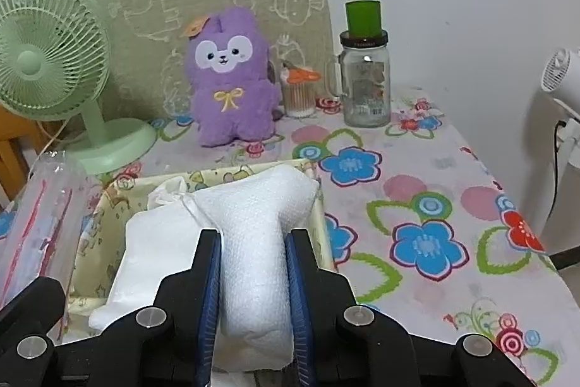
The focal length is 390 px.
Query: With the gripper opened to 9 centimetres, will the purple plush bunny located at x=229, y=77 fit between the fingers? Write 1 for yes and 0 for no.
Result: 0
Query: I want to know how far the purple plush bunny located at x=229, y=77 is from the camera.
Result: 58.7 centimetres
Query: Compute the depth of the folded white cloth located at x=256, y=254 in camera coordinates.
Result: 11.5 centimetres
